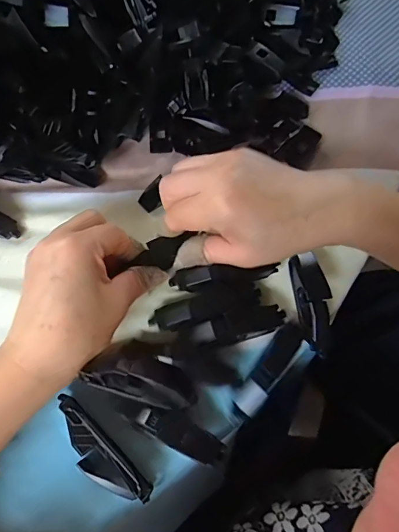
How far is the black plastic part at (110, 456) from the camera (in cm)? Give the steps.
Opposite edges: (57, 397), (149, 499)
Real size ≈ 8.6 cm
Apparent size = √((149 − 57)² + (499 − 397)²) = 137 px
Focal length ≈ 430 px
Distance from the camera = focal length × real size ÷ apparent size = 430 × 8.6 ÷ 137 = 27.0 cm
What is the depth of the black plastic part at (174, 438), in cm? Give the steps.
Opposite edges: (140, 409), (225, 459)
Real size ≈ 6.2 cm
Apparent size = √((225 − 140)² + (459 − 409)²) = 99 px
Distance from the camera = focal length × real size ÷ apparent size = 430 × 6.2 ÷ 99 = 26.9 cm
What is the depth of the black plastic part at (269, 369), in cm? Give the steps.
Opposite edges: (300, 327), (238, 410)
Real size ≈ 7.1 cm
Apparent size = √((300 − 238)² + (410 − 327)²) = 104 px
Distance from the camera = focal length × real size ÷ apparent size = 430 × 7.1 ÷ 104 = 29.4 cm
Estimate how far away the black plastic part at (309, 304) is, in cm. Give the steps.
Opposite edges: (304, 252), (324, 354)
Real size ≈ 7.5 cm
Apparent size = √((324 − 304)² + (354 − 252)²) = 104 px
Distance from the camera = focal length × real size ÷ apparent size = 430 × 7.5 ÷ 104 = 31.0 cm
